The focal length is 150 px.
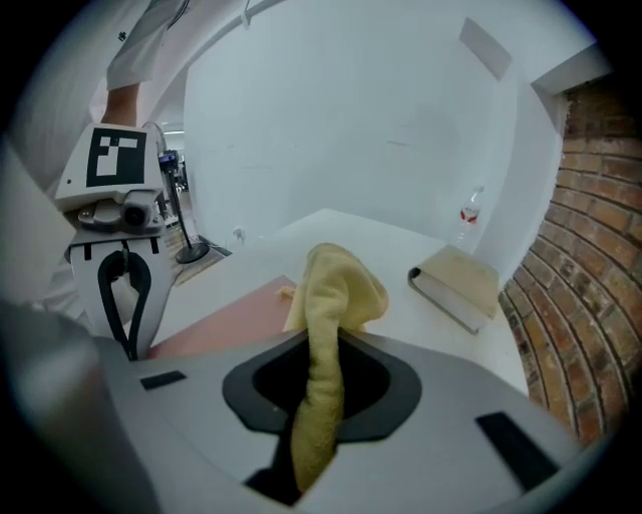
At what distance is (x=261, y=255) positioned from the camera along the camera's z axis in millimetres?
315

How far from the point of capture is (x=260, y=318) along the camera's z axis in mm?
130

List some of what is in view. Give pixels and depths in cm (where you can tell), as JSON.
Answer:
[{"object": "closed tan book", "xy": [456, 284], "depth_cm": 20.9}, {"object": "small red-labelled clear bottle", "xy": [469, 216]}]

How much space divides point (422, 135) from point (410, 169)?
0.142 metres

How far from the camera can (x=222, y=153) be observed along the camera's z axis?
2.991 feet

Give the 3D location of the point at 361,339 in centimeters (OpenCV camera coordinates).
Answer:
(2.3, 5.2, 8.5)

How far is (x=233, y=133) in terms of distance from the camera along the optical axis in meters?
0.795

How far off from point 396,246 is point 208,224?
175.5 centimetres

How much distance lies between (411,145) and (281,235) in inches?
22.49

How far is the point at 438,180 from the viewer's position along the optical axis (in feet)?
1.458

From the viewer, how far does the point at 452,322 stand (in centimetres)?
19.6

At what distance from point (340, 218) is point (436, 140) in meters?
0.474

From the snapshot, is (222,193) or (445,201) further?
(222,193)

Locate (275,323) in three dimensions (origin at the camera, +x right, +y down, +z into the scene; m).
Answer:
(-0.043, 0.061, 0.127)

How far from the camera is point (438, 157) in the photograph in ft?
1.370

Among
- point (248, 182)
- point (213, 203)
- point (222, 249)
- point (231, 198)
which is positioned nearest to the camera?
point (248, 182)

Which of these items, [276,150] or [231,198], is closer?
[276,150]

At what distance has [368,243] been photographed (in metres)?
0.399
